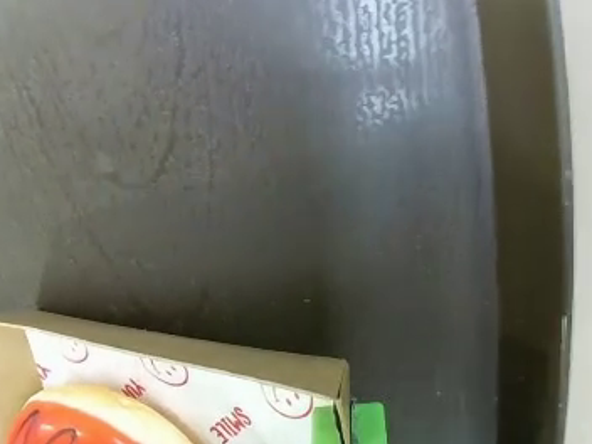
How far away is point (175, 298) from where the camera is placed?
192mm

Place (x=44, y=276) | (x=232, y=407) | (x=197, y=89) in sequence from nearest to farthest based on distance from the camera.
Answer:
1. (x=232, y=407)
2. (x=197, y=89)
3. (x=44, y=276)

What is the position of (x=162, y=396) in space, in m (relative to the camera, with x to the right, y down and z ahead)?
(-0.037, 0.047, 0.160)

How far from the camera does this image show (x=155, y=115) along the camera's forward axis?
18.0cm

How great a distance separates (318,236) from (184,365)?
5.7 cm

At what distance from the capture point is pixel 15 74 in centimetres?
18.2

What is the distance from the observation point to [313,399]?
0.453 ft

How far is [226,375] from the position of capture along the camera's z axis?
0.497 feet

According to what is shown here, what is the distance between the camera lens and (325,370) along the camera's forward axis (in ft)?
0.492

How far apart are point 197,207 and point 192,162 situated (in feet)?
0.046

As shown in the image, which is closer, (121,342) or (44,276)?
(121,342)

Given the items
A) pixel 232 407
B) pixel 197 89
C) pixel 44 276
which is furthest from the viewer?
pixel 44 276

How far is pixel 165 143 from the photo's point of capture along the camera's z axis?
0.181m

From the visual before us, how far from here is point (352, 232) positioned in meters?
0.183

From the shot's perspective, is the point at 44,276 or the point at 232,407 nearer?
the point at 232,407

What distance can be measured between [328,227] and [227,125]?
0.140ft

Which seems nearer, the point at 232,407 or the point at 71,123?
the point at 232,407

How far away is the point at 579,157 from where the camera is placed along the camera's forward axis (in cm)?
38.8

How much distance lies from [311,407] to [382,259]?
60mm

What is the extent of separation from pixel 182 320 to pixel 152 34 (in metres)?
0.090

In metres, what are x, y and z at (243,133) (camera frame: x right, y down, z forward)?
(-0.016, -0.026, 0.178)

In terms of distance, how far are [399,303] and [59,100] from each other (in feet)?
0.411

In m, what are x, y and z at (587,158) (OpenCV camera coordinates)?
(0.202, -0.046, 0.390)
